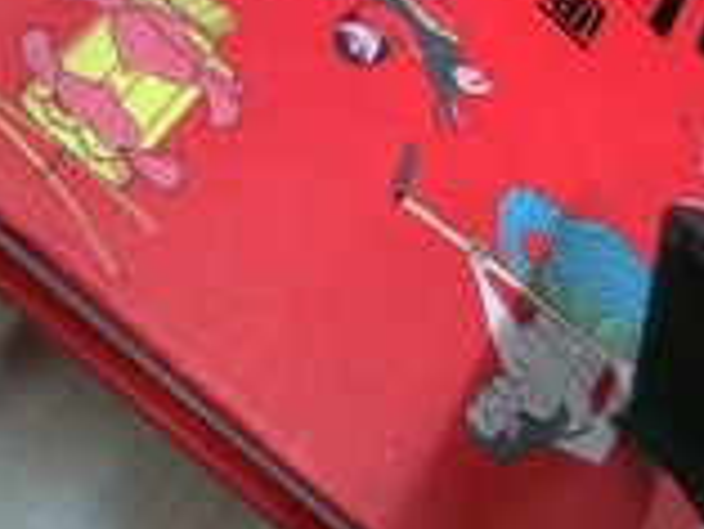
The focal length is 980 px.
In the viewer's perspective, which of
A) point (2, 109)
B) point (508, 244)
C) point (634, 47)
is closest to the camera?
point (2, 109)

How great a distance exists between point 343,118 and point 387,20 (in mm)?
14

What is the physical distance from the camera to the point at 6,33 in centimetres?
8.5

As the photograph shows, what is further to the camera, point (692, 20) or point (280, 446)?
point (692, 20)

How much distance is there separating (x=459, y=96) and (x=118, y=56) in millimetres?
39

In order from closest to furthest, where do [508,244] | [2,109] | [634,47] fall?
[2,109], [508,244], [634,47]

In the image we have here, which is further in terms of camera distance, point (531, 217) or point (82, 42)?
point (531, 217)

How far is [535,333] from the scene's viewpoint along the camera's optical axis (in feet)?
0.344

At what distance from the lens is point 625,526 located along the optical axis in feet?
0.341

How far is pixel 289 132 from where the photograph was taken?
0.319 feet

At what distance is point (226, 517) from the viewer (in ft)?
0.395

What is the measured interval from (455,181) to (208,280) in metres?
0.031

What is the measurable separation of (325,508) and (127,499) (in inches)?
1.43

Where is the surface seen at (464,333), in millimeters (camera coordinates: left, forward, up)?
(-11, 101, -7)

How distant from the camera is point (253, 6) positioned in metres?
0.099

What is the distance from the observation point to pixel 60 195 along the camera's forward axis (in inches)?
3.27

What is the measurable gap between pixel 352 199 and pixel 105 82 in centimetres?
2.7

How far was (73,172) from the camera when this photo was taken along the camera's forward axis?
8.4 centimetres

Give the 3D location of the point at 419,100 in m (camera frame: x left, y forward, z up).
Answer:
(-0.007, 0.106, 0.018)

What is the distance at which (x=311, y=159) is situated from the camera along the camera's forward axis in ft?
0.321

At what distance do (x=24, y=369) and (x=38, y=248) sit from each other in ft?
0.124

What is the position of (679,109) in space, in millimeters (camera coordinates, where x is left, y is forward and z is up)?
(-40, 128, 19)
